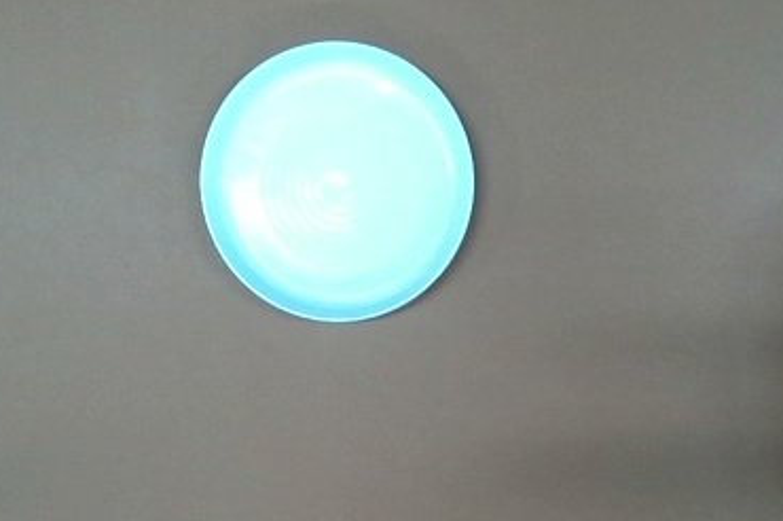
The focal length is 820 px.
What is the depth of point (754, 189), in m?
0.57
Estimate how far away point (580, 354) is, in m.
0.58
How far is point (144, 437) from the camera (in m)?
0.60
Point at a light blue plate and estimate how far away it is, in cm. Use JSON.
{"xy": [337, 178], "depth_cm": 56.6}
